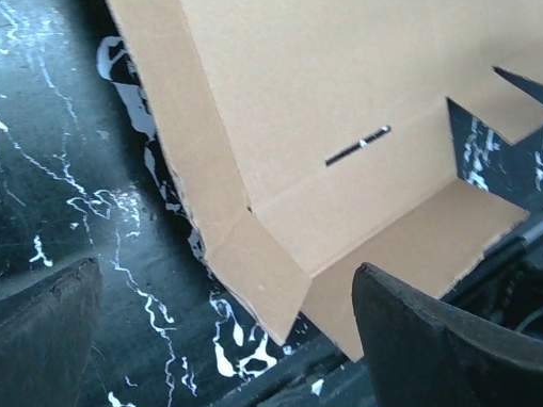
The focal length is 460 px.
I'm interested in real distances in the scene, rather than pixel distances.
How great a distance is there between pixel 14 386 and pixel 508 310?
1.417 feet

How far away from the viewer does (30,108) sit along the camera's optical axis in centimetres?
19.6

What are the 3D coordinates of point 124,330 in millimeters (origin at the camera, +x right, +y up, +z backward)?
(-78, -68, -237)

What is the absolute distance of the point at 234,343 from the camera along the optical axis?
27.9cm

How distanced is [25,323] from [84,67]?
5.87 inches

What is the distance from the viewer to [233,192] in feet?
0.842

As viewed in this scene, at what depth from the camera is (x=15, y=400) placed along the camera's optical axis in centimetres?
8.7

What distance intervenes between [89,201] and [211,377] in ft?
0.432

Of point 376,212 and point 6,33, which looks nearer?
point 6,33

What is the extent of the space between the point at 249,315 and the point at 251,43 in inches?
6.28

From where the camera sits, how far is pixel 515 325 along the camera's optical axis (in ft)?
1.380

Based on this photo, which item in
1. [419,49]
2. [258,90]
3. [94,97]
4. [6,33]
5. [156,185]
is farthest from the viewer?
[419,49]

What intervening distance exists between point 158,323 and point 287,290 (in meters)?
0.074

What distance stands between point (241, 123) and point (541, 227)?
1.156 ft

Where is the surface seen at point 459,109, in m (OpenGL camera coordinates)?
(0.142, 0.071, -0.364)

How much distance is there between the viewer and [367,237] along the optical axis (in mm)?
330

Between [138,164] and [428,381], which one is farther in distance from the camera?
[138,164]

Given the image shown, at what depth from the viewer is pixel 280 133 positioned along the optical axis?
27.4 cm

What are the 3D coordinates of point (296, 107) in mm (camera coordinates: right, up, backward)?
(14, 57, -278)

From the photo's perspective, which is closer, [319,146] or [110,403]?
[110,403]

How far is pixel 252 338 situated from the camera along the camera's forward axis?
28.7 centimetres

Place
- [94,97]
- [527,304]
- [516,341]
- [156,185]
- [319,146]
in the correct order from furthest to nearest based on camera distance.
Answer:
[527,304] → [319,146] → [156,185] → [94,97] → [516,341]

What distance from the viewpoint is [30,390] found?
0.093 m
